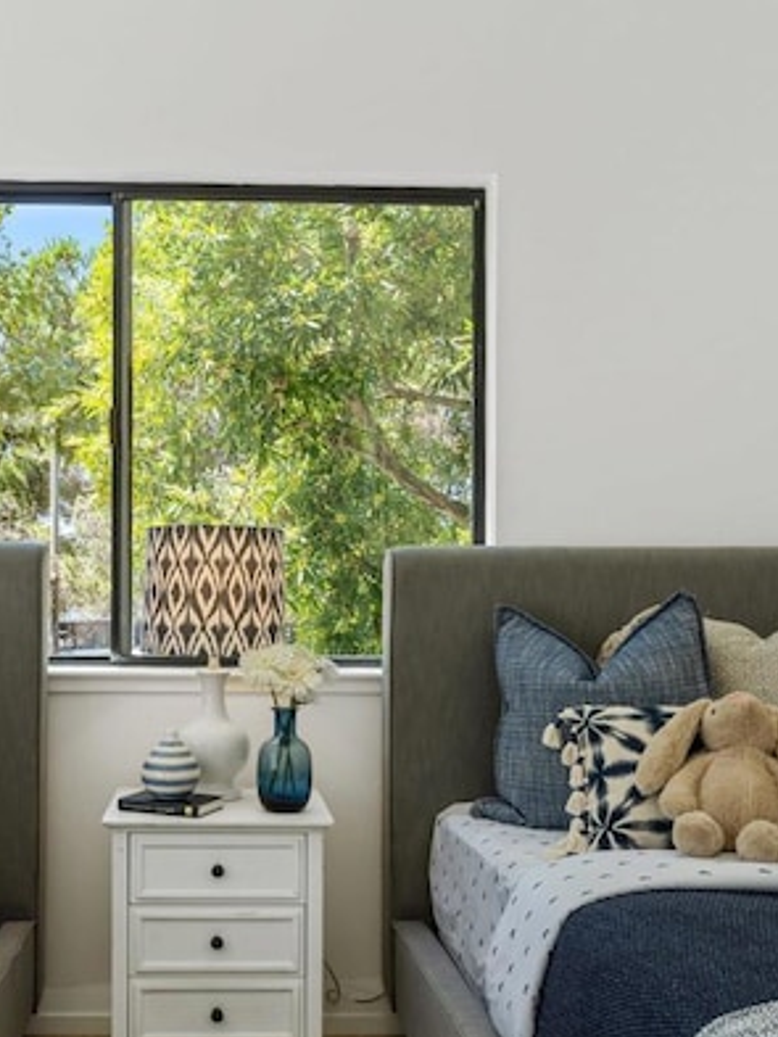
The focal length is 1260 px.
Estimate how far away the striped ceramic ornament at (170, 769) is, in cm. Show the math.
Edge pixels: (170, 731), (170, 799)
Real span ≈ 13.8 cm
Span in pixels = 799 - 731 = 68 px
Distance from the camera = focal length × real span / span in pixels = 1260 × 13.8 / 68 = 255.7 cm
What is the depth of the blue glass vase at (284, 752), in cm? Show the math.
Edge pixels: (285, 705), (284, 813)
Real span ≈ 22.3 cm
Span in pixels = √((285 - 284)² + (813 - 705)²) = 108 px
Distance from the camera = focal length × real span / span in pixels = 1260 × 22.3 / 108 = 260.2 cm
